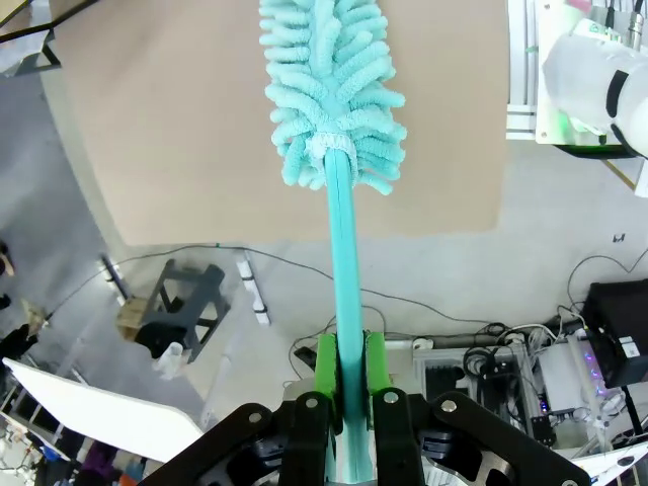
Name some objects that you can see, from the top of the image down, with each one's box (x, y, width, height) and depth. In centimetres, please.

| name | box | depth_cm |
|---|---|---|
| gray plastic step stool | [136, 259, 94, 103] | 154.6 |
| black box | [581, 279, 67, 110] | 131.8 |
| white board | [3, 358, 199, 105] | 114.0 |

